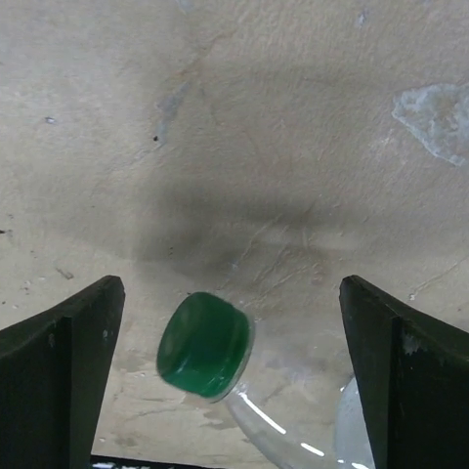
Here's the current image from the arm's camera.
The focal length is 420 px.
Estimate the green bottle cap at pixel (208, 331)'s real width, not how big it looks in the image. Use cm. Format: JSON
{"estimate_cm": 2.8}
